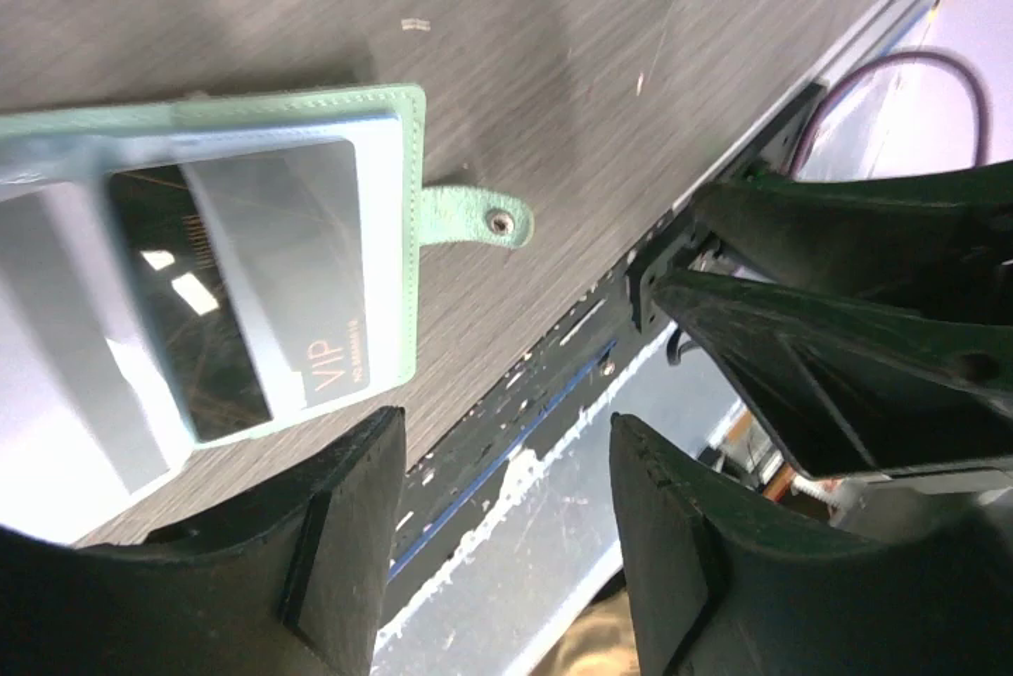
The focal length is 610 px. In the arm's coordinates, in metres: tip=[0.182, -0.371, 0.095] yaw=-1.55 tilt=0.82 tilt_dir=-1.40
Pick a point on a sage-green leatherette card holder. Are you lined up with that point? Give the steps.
Sage-green leatherette card holder: at (173, 245)
Going straight down, the gripper lands at: (356, 303)
Gap right in the image ≈ -0.038 m
Gap up in the image ≈ 0.038 m
Image right, in the arm's axes = (cos(yaw), sin(yaw)) = (cos(-1.55), sin(-1.55)) = (0.021, -1.000)
Image up, in the arm's axes = (-sin(yaw), cos(yaw)) = (1.000, 0.021)
Move = gap right * image right + gap up * image up = -0.038 * (0.021, -1.000) + 0.038 * (1.000, 0.021) = (0.037, 0.039) m
Goal = tip + move = (0.182, -0.371) + (0.037, 0.039) = (0.219, -0.332) m
Length of the move = sqrt(0.037^2 + 0.039^2) = 0.054 m
Lined up (within 0.02 m)? 0.054 >= 0.02, so no
